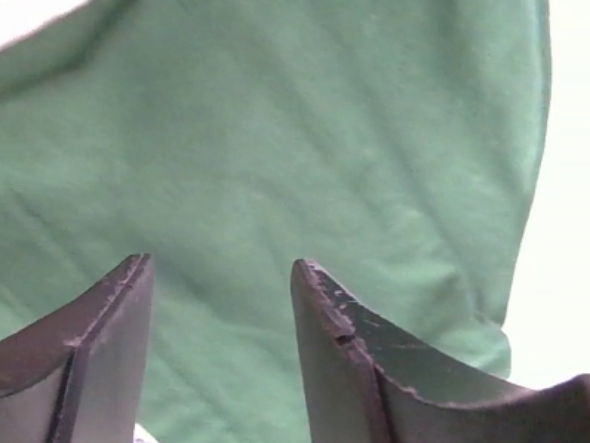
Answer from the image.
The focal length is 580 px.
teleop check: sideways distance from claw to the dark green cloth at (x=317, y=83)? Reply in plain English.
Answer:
Laterally, the dark green cloth at (x=317, y=83) lies away from the gripper tips by 32 mm right.
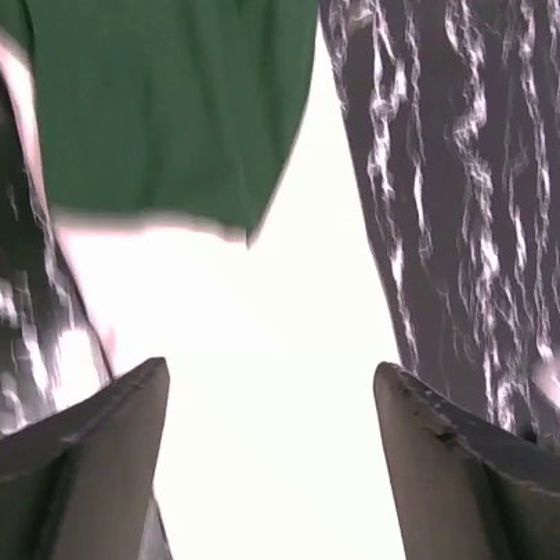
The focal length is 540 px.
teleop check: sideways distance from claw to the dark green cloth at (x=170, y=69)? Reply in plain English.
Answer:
Laterally, the dark green cloth at (x=170, y=69) lies away from the gripper tips by 71 mm left.
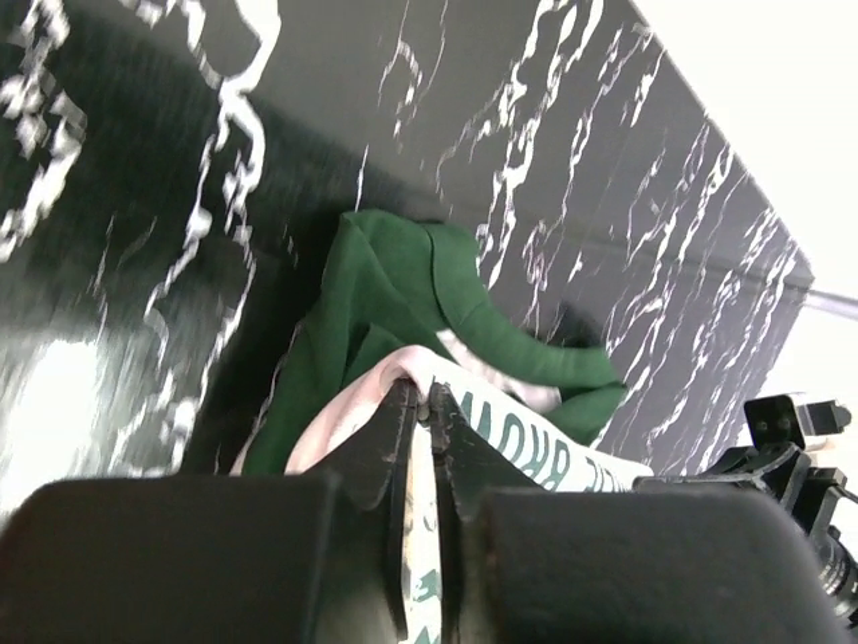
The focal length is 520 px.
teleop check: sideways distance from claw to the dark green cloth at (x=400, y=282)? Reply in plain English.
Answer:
Laterally, the dark green cloth at (x=400, y=282) lies away from the gripper tips by 12 mm left.
